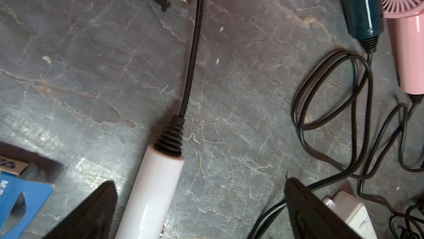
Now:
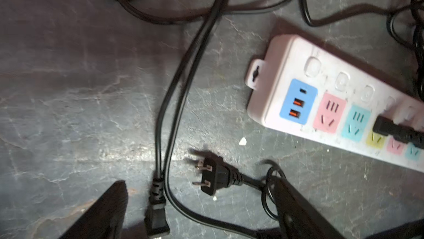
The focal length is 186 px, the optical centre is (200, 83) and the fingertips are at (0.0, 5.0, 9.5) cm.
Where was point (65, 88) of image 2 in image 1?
[245, 154]
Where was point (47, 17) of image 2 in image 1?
[264, 114]
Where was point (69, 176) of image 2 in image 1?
[208, 211]
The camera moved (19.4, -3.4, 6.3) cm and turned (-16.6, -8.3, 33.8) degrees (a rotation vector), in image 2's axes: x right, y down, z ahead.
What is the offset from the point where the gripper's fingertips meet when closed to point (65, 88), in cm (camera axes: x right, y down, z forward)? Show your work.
Same point in image 1: (245, 154)
Lens distortion: small
With the camera's turn undone = (245, 154) rotated by (16.6, 8.3, -33.8) degrees = (288, 58)
Shift in x = 288 - 65 = 223 px
Pixels from centre = 288 - 200 = 88 px
Depth = (focal length * move right - pixels from centre * move ahead) / shift = (186 * 19.4 - 88 * 6.3) / 223 = (3608.4 - 554.4) / 223 = 3054 / 223 = 13.7 cm
Right of the camera = (x - centre x) * depth / focal length = (65 - 200) * 13.7 / 186 = -9.9 cm
Down from the camera = (y - centre y) * depth / focal length = (88 - 83) * 13.7 / 186 = 0.4 cm
Offset = (right, down, depth) - fingertips = (-9.9, 0.4, 13.7) - (0.0, 5.0, 9.5) = (-9.9, -4.6, 4.2) cm
Between the fingers? no
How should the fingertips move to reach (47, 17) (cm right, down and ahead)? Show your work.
Same point in image 1: (264, 114)
Lens distortion: small
With the camera's turn undone = (264, 114) rotated by (16.6, 8.3, -33.8) degrees = (287, 10)
Shift in x = 287 - 47 = 240 px
Pixels from centre = 287 - 200 = 87 px
Depth = (focal length * move right - pixels from centre * move ahead) / shift = (186 * 19.4 - 87 * 6.3) / 240 = (3608.4 - 548.1) / 240 = 3060.3 / 240 = 12.8 cm
Right of the camera: about -10.6 cm
Down from the camera: about -4.3 cm
Offset = (right, down, depth) - fingertips = (-10.6, -4.3, 12.8) - (0.0, 5.0, 9.5) = (-10.6, -9.3, 3.3) cm
Between the fingers? no
